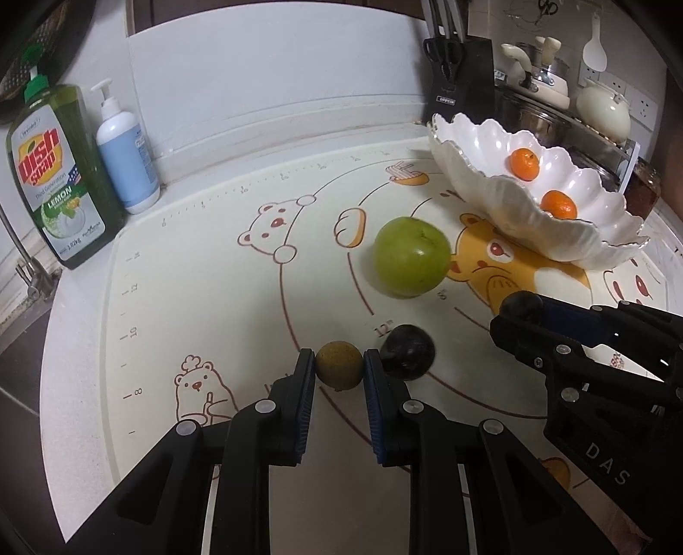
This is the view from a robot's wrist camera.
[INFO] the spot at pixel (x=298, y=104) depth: 35.9 cm
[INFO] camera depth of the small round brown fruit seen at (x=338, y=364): 11.0 cm
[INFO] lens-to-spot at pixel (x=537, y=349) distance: 8.9 cm
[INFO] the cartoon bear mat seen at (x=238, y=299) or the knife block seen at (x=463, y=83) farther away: the knife block
